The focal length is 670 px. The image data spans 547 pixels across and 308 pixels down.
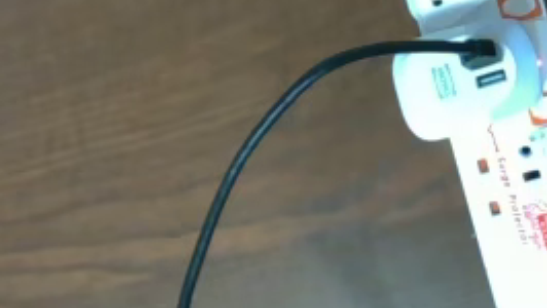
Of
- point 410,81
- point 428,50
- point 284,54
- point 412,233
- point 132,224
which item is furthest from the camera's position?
point 132,224

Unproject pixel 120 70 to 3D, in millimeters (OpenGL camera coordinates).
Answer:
(-91, 51, -435)

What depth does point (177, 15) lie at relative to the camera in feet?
1.379

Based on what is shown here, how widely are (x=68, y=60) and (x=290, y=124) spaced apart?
152mm

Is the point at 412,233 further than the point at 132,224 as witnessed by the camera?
No

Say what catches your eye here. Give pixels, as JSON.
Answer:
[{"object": "cable", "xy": [214, 216]}]

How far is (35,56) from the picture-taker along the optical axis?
1.500ft

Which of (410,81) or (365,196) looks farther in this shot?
(365,196)

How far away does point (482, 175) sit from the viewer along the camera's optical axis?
12.87 inches

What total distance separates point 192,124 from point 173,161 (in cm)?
2.5

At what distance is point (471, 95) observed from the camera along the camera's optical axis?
299 mm

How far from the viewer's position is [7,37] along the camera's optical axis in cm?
46.5

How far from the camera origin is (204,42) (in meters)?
0.414

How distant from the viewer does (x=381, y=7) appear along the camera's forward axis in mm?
373

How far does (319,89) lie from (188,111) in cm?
8.3

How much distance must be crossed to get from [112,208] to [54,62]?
0.328 ft

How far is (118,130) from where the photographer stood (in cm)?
43.5

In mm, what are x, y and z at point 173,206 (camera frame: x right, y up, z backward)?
(-57, -31, -421)
